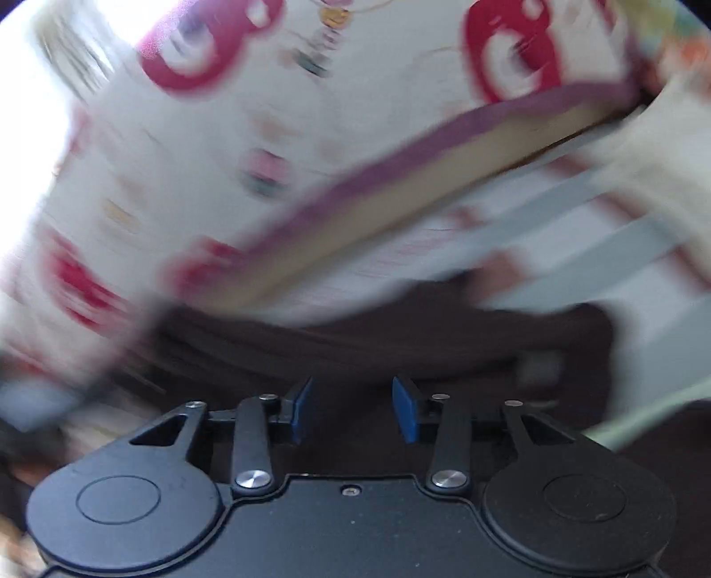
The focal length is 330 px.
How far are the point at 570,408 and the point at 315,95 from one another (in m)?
0.460

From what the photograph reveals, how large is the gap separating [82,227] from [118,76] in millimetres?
296

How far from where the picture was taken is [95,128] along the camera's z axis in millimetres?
381

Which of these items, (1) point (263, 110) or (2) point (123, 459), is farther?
(1) point (263, 110)

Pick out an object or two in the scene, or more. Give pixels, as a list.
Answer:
- brown garment (400, 347)

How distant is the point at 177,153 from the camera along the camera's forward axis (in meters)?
0.418

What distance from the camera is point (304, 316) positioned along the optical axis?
49.3cm

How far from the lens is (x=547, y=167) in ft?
1.327

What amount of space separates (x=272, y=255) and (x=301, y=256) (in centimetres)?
5.0

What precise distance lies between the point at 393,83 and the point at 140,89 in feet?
1.288

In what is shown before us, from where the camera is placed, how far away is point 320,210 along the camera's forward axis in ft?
1.614

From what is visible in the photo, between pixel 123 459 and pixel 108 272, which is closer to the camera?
pixel 123 459

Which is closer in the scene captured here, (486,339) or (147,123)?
(486,339)

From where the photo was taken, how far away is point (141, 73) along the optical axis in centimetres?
34.2

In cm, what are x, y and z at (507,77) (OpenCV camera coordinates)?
(22.7, -33.4, 35.1)

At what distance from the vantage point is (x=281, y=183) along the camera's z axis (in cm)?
46.2

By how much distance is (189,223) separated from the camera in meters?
0.490

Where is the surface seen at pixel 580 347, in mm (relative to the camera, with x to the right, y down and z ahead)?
(184, 32, 217)
